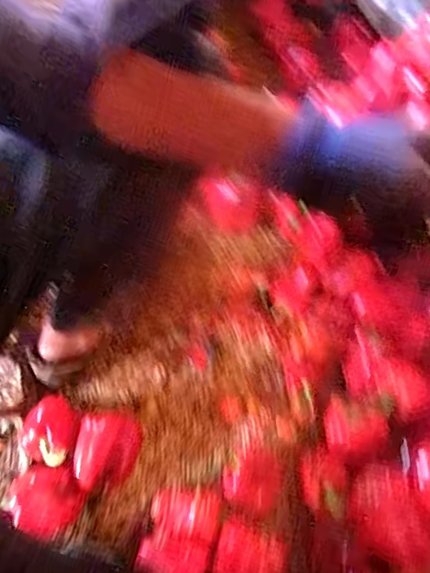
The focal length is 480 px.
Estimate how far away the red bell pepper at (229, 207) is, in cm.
86.1
